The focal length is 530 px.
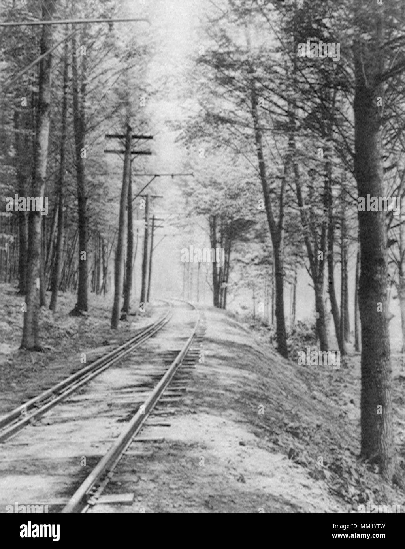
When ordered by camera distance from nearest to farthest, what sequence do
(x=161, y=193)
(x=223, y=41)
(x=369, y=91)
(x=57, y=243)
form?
(x=369, y=91)
(x=223, y=41)
(x=57, y=243)
(x=161, y=193)

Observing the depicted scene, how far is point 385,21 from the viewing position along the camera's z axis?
7145 millimetres

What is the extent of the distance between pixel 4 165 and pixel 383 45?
17606mm

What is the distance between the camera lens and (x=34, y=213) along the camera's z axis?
14.1m

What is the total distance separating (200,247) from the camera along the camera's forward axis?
151 ft

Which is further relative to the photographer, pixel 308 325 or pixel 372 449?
pixel 308 325

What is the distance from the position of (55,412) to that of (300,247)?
1805 centimetres

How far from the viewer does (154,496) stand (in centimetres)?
523

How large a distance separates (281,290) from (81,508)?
1410cm

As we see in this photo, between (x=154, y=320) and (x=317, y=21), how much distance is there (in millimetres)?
19629

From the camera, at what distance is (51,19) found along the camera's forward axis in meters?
14.6

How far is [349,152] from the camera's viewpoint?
8.77m

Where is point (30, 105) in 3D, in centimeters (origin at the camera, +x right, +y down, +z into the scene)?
(-718, -705, 2219)

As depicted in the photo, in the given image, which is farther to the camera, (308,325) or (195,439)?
(308,325)

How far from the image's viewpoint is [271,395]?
11.1 meters

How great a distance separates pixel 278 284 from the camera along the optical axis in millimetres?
18547

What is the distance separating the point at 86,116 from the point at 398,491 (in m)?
19.3

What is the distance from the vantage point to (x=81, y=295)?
22.4 metres

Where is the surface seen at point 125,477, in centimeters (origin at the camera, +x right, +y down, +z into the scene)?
(-83, 217, 568)

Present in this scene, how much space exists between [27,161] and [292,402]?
53.5 feet

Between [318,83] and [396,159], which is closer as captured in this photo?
[318,83]

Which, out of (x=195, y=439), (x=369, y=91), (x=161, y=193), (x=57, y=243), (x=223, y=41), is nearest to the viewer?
(x=195, y=439)

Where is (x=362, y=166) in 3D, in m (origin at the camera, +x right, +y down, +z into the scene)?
(2.55, -1.71, 8.48)
